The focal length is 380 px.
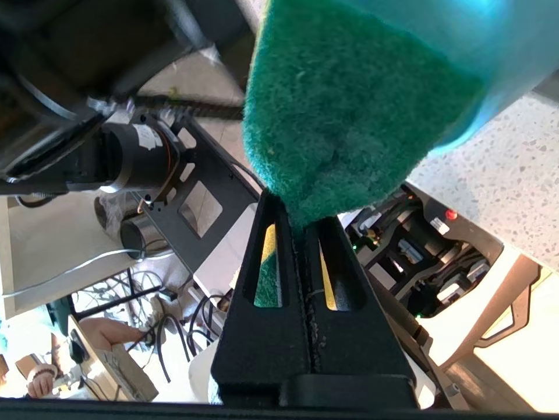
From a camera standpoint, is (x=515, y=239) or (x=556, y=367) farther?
(x=556, y=367)

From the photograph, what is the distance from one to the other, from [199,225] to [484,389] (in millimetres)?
1206

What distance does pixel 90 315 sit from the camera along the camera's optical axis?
1.90m

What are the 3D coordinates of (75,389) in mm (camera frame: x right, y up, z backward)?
(-1018, -894, -1793)

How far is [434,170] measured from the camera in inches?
12.57

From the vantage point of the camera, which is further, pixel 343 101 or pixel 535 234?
pixel 535 234

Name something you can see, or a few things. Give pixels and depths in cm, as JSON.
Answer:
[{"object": "sponge", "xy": [349, 105], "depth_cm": 9.9}]

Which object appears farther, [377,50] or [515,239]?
[515,239]

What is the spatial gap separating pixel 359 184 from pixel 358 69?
0.03 meters

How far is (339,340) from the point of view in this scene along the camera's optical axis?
76 millimetres

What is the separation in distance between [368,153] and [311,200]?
0.02 meters

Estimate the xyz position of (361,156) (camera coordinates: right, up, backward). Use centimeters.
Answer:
(2.2, 1.5, -10.3)

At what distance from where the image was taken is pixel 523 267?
0.91m

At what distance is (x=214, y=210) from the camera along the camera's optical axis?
1.578ft

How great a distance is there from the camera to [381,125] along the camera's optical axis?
0.10 metres

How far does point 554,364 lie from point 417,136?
137.9cm

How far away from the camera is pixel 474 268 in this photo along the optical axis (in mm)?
1067

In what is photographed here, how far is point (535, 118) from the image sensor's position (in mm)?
270
